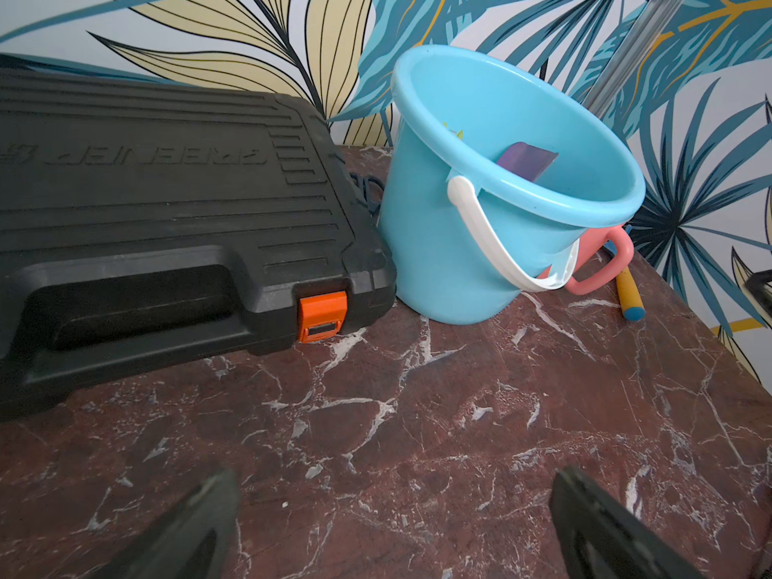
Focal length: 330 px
From the fingertips, the distance to the bucket located at x=478, y=228 comes to 15.4 centimeters.
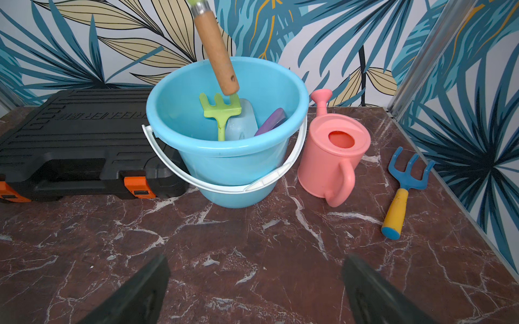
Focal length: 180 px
From the fingertips, the distance to the blue fork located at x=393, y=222 comes to 31.1 centimeters.
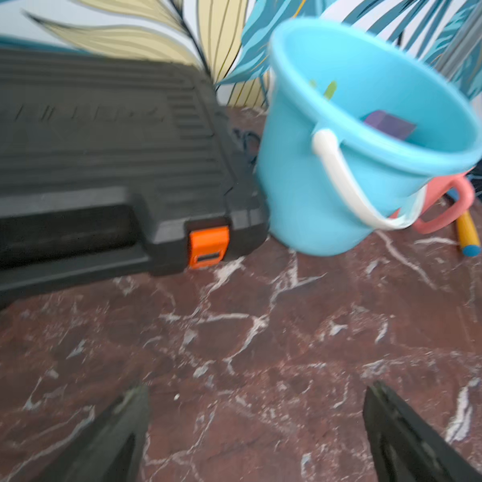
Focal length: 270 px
From the fingertips, the distance to the bucket located at x=338, y=174 comes to 15.7 centimeters.
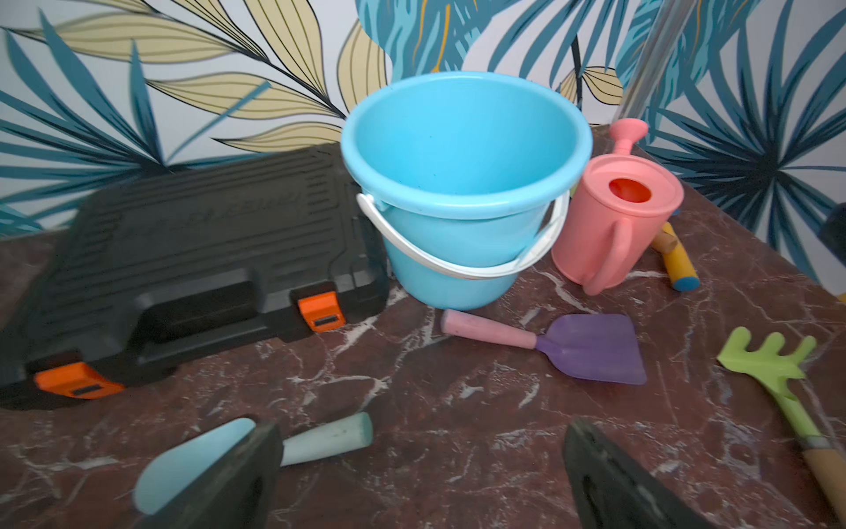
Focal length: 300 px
From the fingertips, the distance to the pink plastic watering can comes to 34.3 centimeters.
